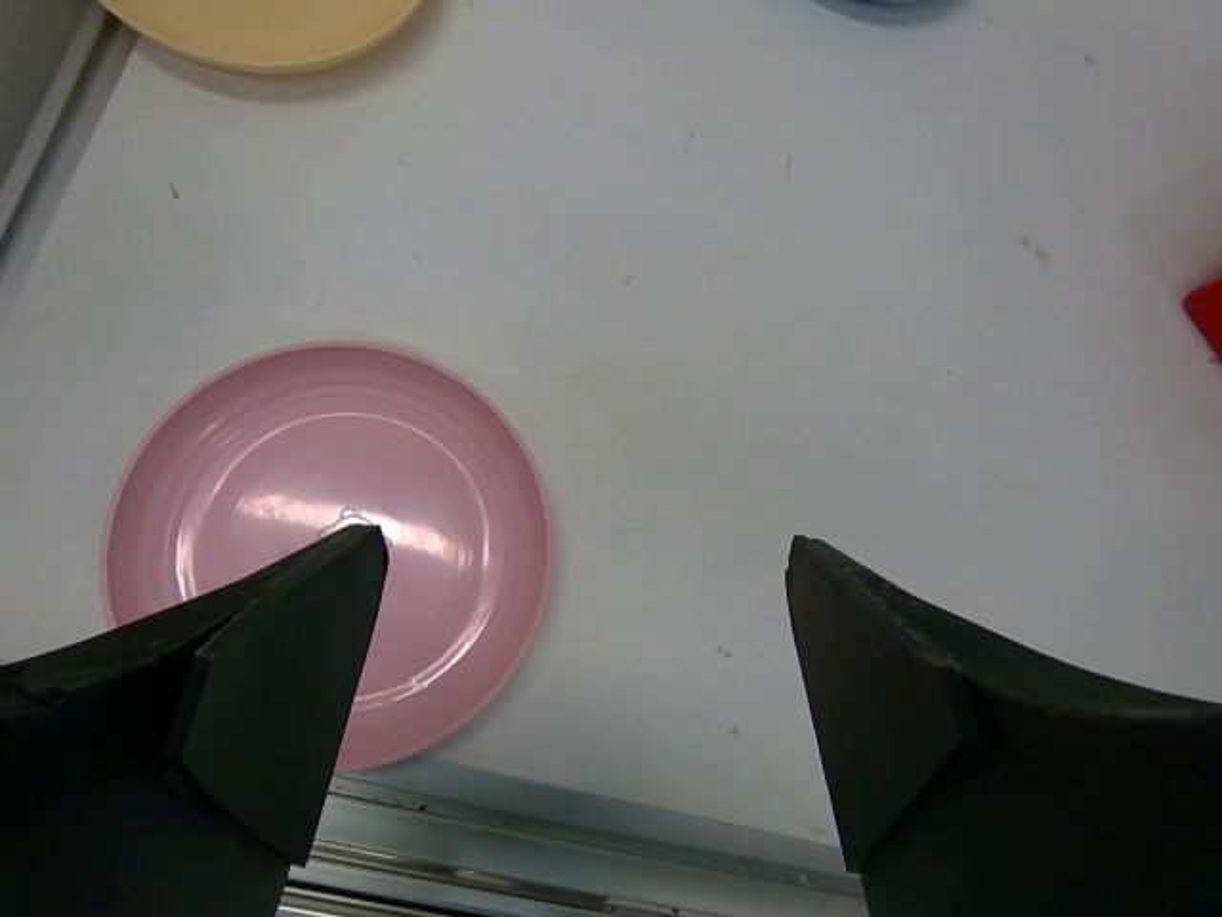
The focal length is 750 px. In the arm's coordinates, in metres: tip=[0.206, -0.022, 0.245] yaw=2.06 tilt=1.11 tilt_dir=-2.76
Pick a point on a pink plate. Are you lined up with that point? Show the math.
Pink plate: at (319, 438)
Going straight down, the gripper lands at: (503, 598)
Gap right in the image ≈ -0.093 m
Gap up in the image ≈ 0.077 m
Image right, in the arm's axes = (cos(yaw), sin(yaw)) = (cos(2.06), sin(2.06)) = (-0.470, 0.883)
Image up, in the arm's axes = (-sin(yaw), cos(yaw)) = (-0.883, -0.470)
Move = gap right × image right + gap up × image up = -0.093 × (-0.470, 0.883) + 0.077 × (-0.883, -0.470) = (-0.024, -0.118) m
Goal = tip + move = (0.206, -0.022) + (-0.024, -0.118) = (0.182, -0.140) m
Distance to move = √((-0.024)² + (-0.118)²) = 0.120 m
Lined up (within 0.02 m)? 0.120 ≥ 0.02, so no
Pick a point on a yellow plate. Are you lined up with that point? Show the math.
Yellow plate: at (252, 37)
Going straight down, the gripper lands at: (503, 598)
Gap right in the image ≈ -0.145 m
Gap up in the image ≈ 0.295 m
Image right, in the arm's axes = (cos(yaw), sin(yaw)) = (cos(2.06), sin(2.06)) = (-0.470, 0.883)
Image up, in the arm's axes = (-sin(yaw), cos(yaw)) = (-0.883, -0.470)
Move = gap right × image right + gap up × image up = -0.145 × (-0.470, 0.883) + 0.295 × (-0.883, -0.470) = (-0.192, -0.267) m
Goal = tip + move = (0.206, -0.022) + (-0.192, -0.267) = (0.014, -0.289) m
Distance to move = √((-0.192)² + (-0.267)²) = 0.329 m
Lined up (within 0.02 m)? 0.329 ≥ 0.02, so no
